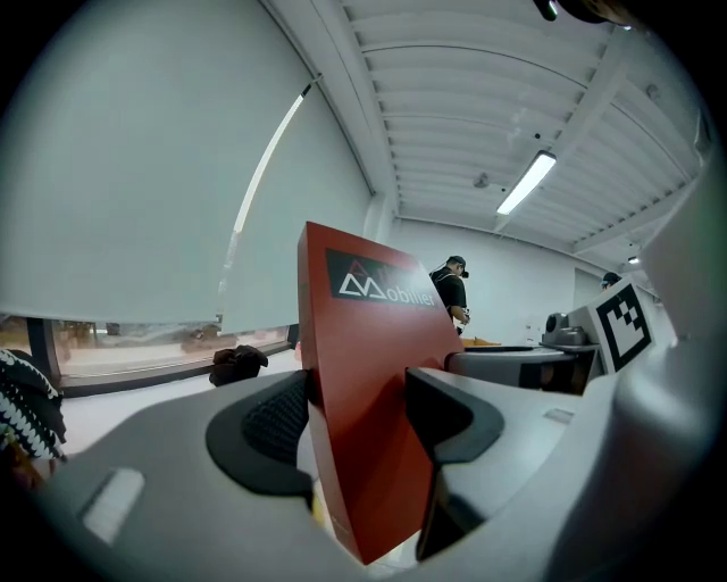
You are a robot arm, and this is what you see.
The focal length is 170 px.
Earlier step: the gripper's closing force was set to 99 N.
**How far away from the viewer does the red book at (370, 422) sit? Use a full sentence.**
From the lens, the red book at (370, 422) is about 0.078m away.

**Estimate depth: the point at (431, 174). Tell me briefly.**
The camera is separated from the point at (431, 174) by 2.136m.

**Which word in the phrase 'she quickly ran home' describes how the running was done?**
Quickly

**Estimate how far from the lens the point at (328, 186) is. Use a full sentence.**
From the viewpoint of this photo, the point at (328, 186) is 1.402m away.

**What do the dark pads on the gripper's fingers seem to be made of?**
They seem to be made of rubber or a soft plastic.

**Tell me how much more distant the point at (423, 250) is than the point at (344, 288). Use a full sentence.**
The additional distance from the camera to the point at (423, 250), beyond the point at (344, 288), is 3.164m.

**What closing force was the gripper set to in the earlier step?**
It was set to 99 N.

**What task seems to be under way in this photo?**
A gripper seems to be picking up or moving an item held between its jaws.

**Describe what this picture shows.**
A wide-angle view from a gripper shows its dark-padded jaws holding a red, book-like object in a white room, with a person in a black cap in the background.

